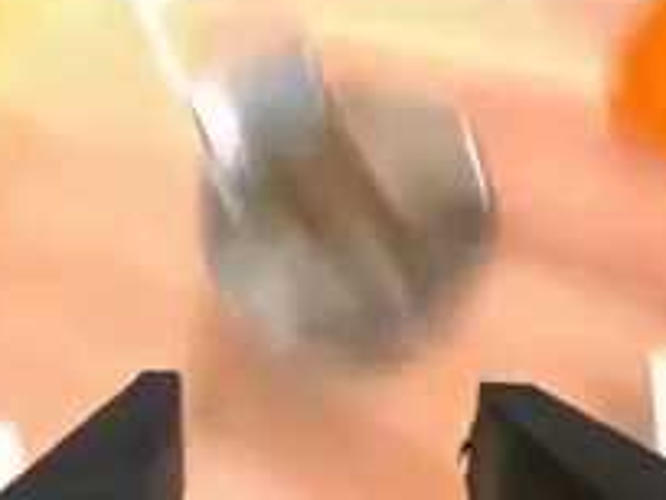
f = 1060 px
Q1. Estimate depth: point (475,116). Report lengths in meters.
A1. 0.364 m.

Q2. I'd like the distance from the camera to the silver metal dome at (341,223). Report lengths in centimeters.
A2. 34.8 cm.

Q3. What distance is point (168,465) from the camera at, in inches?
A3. 3.6 in.

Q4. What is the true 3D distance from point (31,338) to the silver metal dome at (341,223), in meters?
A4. 0.132 m.

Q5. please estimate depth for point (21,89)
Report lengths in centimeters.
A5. 45.9 cm.

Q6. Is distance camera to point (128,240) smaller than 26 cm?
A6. Nope.

